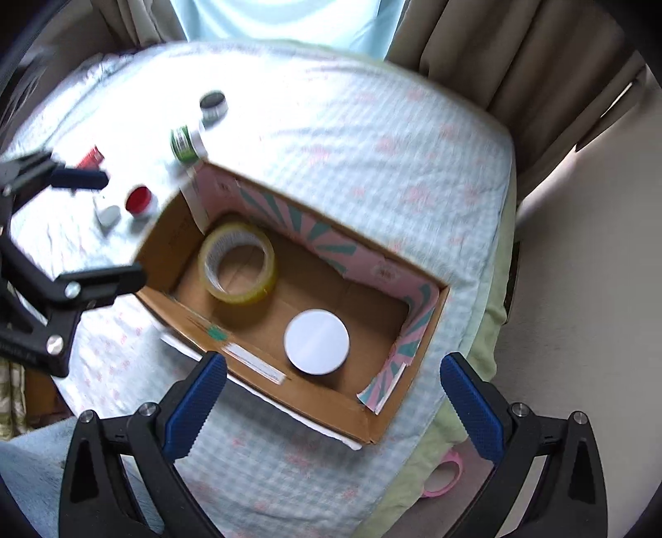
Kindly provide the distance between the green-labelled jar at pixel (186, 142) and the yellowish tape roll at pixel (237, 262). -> Roughly 22.9 centimetres.
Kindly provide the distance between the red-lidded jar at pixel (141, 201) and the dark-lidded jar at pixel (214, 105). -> Roughly 22.5 centimetres.
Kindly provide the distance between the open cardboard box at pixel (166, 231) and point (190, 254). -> Roughly 6.2 centimetres.
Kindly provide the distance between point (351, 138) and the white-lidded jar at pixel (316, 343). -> Roughly 33.3 centimetres.
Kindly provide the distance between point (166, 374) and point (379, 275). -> Roughly 30.9 centimetres.
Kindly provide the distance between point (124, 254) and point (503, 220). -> Roughly 64.4 centimetres.
